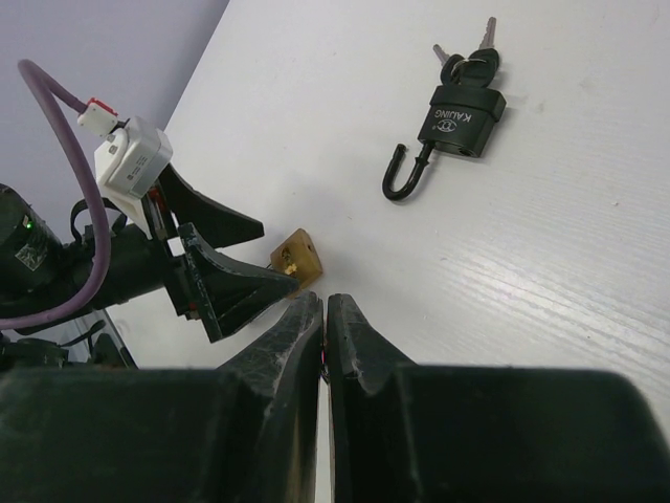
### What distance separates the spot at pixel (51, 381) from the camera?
3.3 centimeters

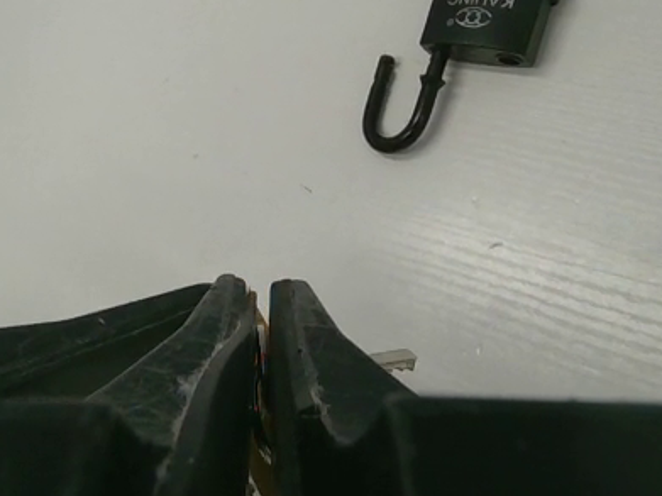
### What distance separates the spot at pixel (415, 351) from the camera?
31.1 centimeters

